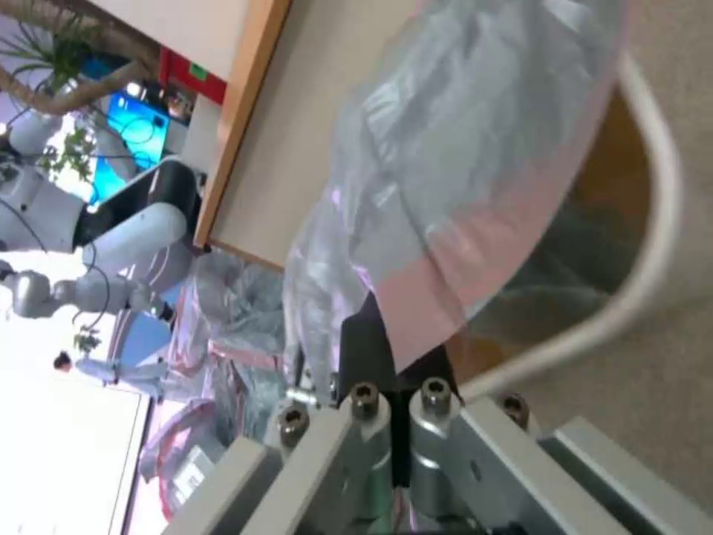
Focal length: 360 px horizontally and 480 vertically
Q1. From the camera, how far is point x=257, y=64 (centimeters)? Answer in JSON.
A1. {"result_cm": 34.3}

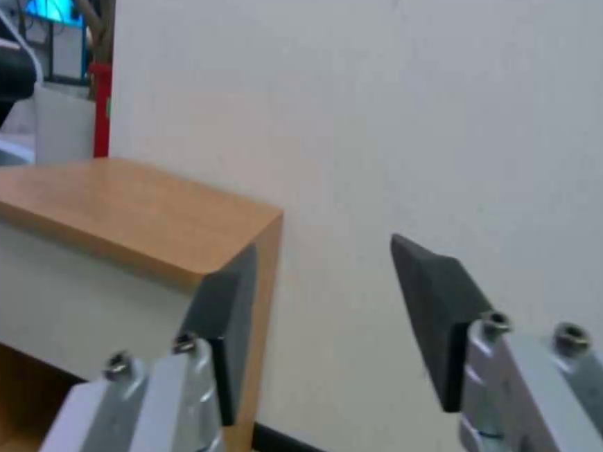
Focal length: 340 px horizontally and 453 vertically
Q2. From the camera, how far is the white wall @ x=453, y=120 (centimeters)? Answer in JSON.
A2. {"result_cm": 60.7}

